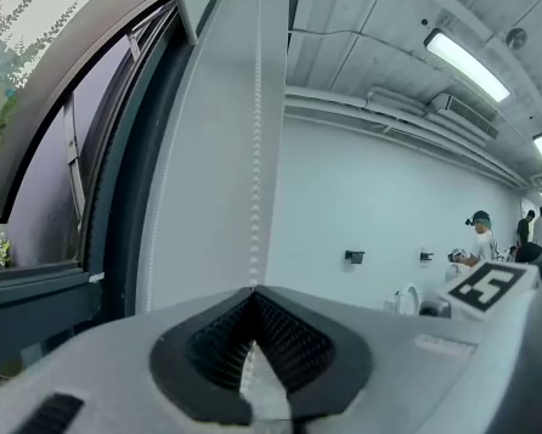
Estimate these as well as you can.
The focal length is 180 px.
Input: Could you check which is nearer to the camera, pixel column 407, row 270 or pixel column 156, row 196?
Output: Pixel column 156, row 196.
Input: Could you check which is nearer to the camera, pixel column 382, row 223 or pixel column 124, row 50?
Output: Pixel column 124, row 50.
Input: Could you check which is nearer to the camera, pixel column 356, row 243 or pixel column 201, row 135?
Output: Pixel column 201, row 135.
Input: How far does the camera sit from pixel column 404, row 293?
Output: ~1.67 m.
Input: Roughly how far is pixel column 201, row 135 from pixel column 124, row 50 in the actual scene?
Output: ~0.33 m.
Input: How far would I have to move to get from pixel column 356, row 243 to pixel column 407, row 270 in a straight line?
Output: ~0.81 m.
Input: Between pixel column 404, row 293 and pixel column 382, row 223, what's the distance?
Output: ~0.79 m.
